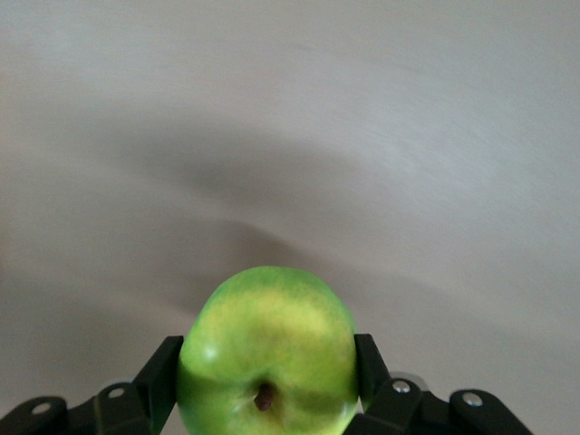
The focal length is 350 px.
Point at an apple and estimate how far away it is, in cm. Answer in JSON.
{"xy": [266, 366], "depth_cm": 12.6}
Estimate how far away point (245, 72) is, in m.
0.233
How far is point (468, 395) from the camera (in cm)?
10.2
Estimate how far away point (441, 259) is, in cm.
24.1
